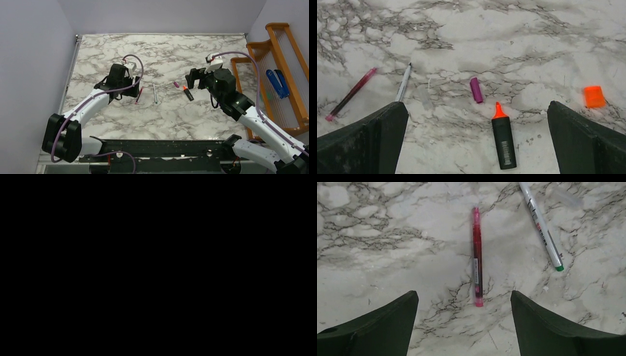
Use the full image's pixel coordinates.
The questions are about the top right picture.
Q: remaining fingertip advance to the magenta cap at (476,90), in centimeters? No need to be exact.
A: 16cm.
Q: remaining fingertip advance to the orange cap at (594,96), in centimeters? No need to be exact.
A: 13cm.
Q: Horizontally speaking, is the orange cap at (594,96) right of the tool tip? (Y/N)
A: Y.
